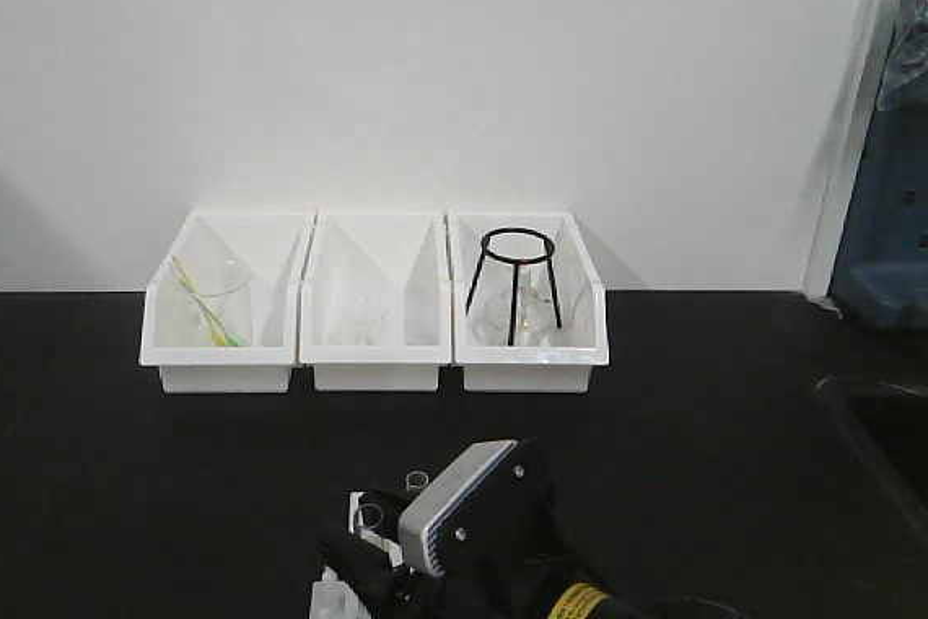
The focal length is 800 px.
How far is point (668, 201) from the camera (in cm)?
99.1
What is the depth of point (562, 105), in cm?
93.5
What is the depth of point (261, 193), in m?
0.977
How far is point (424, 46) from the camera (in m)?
0.909
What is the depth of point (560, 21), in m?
0.896
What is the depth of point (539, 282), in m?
1.008
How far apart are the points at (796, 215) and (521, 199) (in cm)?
34.7
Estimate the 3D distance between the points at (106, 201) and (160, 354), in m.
0.273
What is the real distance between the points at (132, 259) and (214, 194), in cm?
14.7
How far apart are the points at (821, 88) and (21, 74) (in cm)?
92.5
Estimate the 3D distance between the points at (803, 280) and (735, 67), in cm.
30.3
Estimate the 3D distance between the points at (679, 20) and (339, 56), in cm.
38.7
